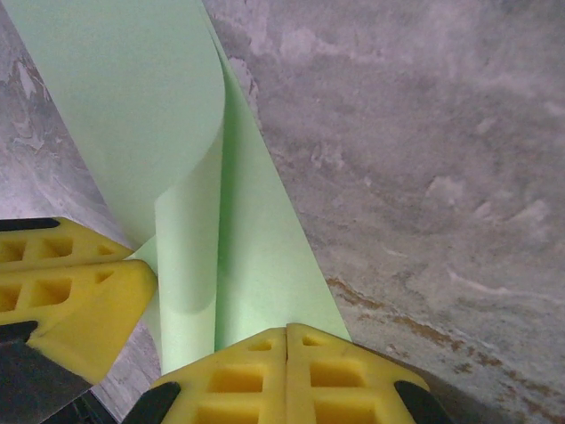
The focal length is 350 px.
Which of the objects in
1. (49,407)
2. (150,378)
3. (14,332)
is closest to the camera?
(14,332)

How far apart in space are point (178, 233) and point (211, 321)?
0.036m

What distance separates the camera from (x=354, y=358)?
72 mm

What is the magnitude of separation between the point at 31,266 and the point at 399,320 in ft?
0.359

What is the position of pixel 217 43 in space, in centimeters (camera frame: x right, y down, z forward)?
(-1.4, -3.8, 7.7)

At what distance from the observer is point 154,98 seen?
0.100 metres

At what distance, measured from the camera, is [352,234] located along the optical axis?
0.226 feet

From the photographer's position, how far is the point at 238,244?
0.094 metres

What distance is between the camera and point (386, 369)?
6.7cm

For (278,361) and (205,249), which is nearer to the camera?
(278,361)

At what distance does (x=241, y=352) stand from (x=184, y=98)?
0.064 meters

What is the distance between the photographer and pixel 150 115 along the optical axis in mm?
105

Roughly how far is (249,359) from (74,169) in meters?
0.152

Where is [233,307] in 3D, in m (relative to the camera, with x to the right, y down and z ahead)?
(-0.015, 0.030, 0.107)

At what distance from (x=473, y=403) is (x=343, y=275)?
33mm

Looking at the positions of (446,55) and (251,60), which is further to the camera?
(251,60)

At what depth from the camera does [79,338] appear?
0.102 metres

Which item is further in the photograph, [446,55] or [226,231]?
[226,231]

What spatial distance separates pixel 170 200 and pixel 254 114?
0.029 meters

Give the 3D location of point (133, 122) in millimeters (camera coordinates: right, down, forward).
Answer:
(-49, -30, 114)

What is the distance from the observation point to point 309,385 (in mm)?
63

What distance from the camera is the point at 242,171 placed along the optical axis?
84 millimetres

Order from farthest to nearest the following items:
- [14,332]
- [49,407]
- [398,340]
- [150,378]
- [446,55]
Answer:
[150,378] > [49,407] > [14,332] > [398,340] > [446,55]
